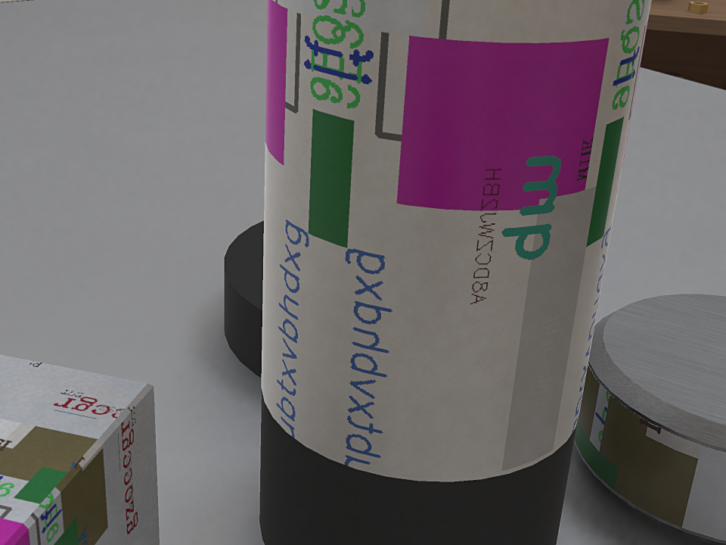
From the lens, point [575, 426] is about 0.230 m away.
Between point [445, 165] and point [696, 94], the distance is 0.547 m.
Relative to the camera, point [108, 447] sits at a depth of 0.167 m.
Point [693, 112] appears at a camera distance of 0.635 m.
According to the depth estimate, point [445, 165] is 0.181 m from the camera.
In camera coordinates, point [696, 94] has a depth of 0.677 m.
